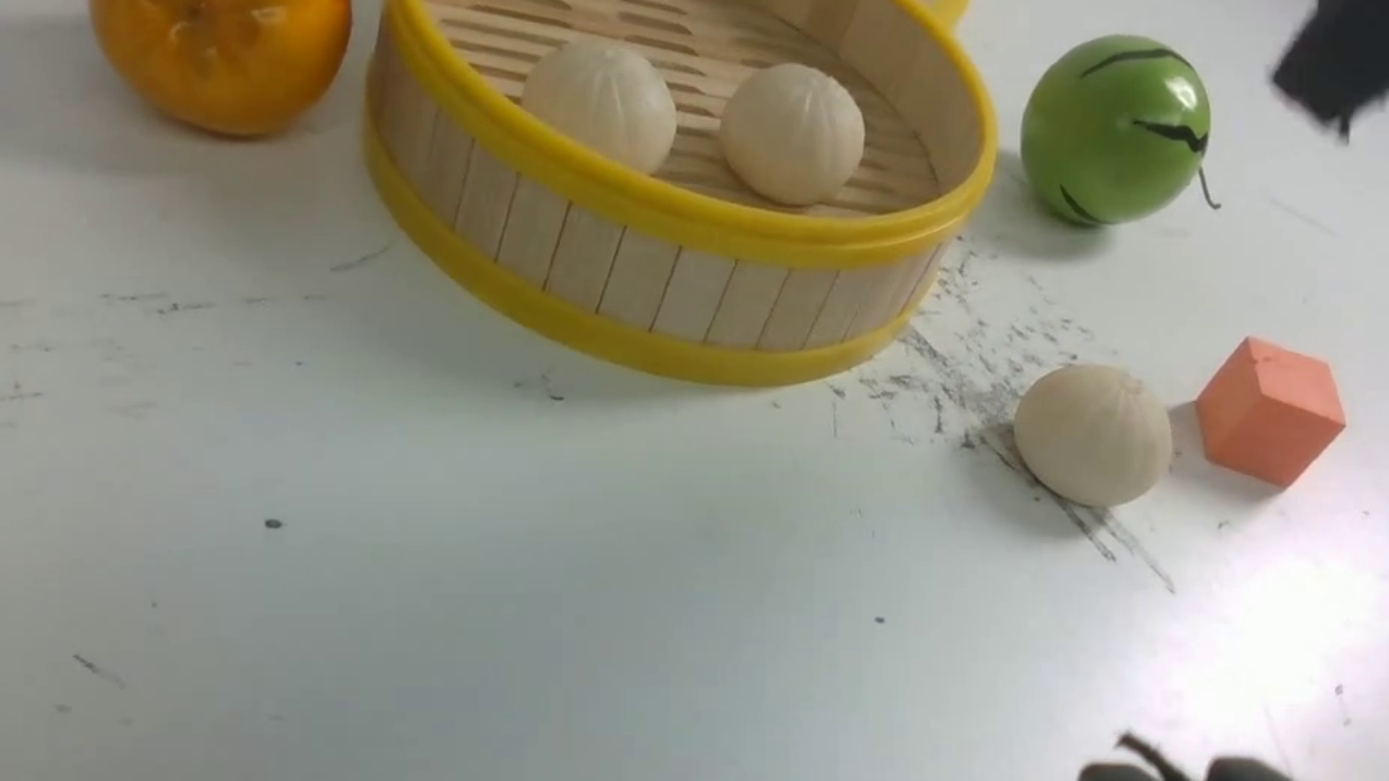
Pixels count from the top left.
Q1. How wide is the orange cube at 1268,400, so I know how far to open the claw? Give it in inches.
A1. 1.9 inches.

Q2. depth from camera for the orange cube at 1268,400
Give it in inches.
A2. 19.2 inches.

